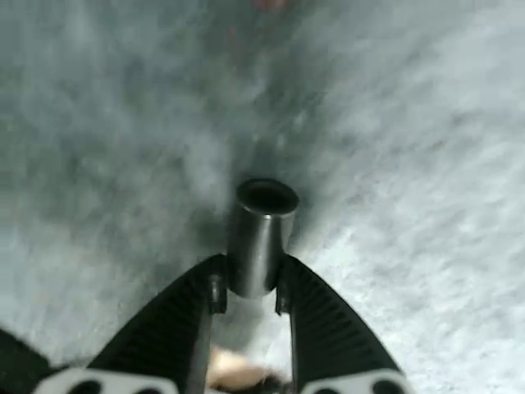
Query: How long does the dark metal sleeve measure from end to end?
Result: approx. 0.038 m
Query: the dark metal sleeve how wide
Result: approx. 0.017 m
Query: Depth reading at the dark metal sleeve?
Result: approx. 0.098 m
